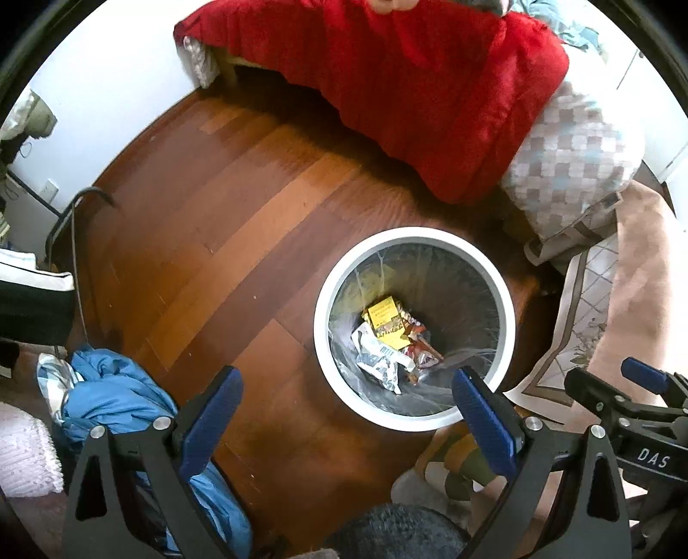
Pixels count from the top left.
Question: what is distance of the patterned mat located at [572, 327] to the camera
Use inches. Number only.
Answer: 13.4

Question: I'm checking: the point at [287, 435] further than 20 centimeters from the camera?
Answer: yes

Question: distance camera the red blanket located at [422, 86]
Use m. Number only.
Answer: 0.384

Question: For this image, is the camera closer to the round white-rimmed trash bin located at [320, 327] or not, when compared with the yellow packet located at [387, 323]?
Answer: yes

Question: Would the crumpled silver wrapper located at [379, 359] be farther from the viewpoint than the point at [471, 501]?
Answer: yes

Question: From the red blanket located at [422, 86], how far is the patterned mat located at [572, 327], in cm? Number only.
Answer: 53.2

